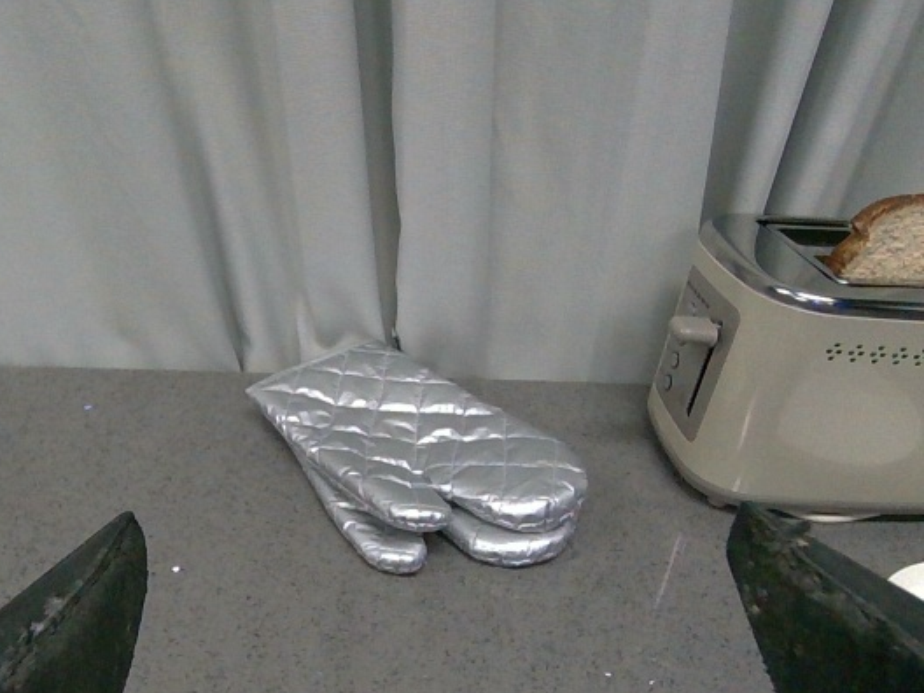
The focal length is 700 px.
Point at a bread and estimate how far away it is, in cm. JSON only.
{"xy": [882, 249], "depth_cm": 45.2}
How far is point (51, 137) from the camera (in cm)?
57.2
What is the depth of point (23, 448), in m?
0.577
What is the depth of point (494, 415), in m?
0.566
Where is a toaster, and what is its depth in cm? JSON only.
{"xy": [786, 398], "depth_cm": 46.6}
